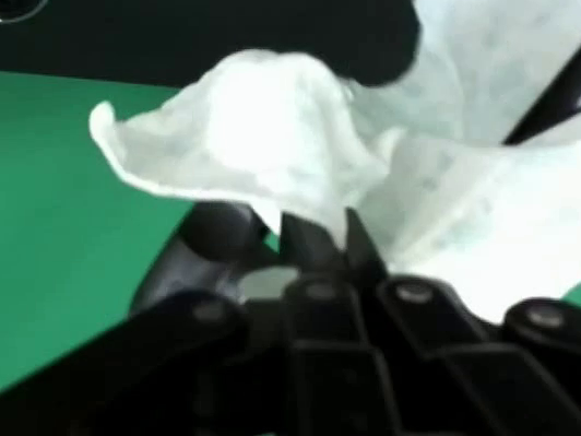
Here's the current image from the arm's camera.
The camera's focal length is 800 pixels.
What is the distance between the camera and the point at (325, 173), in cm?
16.2 centimetres

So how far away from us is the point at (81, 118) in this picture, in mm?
482 millimetres

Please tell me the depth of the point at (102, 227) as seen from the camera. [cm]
47.0 centimetres

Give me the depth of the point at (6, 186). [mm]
475 millimetres

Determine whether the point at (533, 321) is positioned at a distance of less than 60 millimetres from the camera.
no

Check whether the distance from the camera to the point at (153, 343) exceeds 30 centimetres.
no

